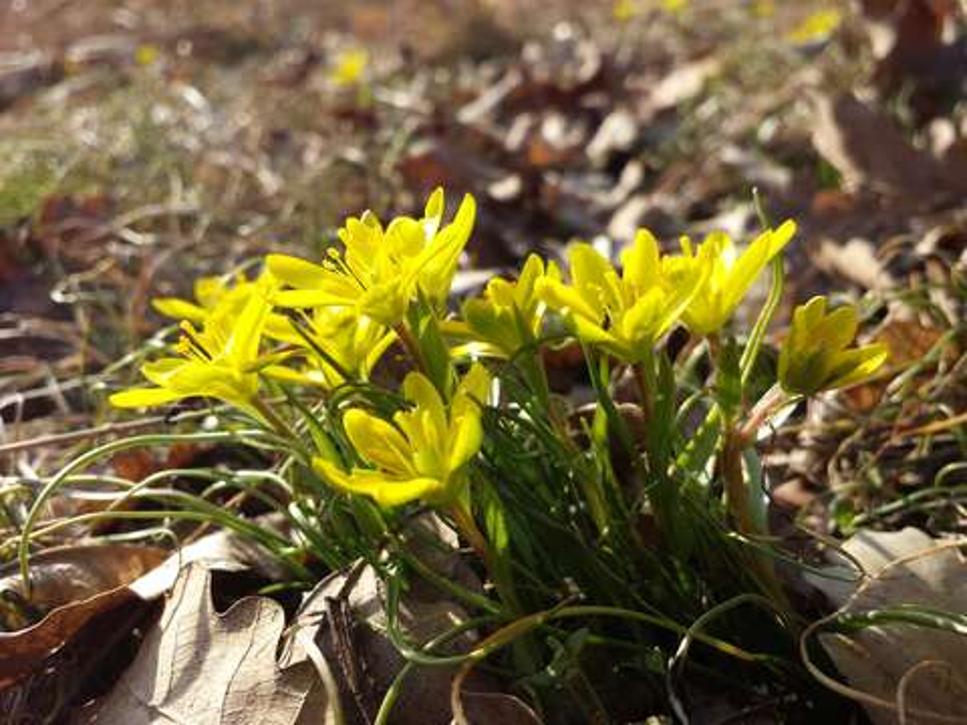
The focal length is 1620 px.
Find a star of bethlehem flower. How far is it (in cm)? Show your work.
Location: (381, 264)
Edge pixels: (277, 297), (468, 236)
Size in pixels = sqrt((468 - 277)^2 + (297 - 236)^2) = 201 px
Physical size: about 2.5 cm
Distance = focal length * physical size / size in pixels = 1620 * 2.5 / 201 = 20.1 cm
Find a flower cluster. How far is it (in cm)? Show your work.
Location: (492, 323)
Edge pixels: (117, 395), (849, 311)
Size in pixels = sqrt((849 - 117)^2 + (395 - 311)^2) = 737 px
Physical size: about 9.2 cm
Distance = focal length * physical size / size in pixels = 1620 * 9.2 / 737 = 20.2 cm
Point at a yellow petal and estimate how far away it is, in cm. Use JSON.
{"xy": [248, 331], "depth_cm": 20.3}
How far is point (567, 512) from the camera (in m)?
0.221
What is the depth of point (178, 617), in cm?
22.9
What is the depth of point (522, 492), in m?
0.218
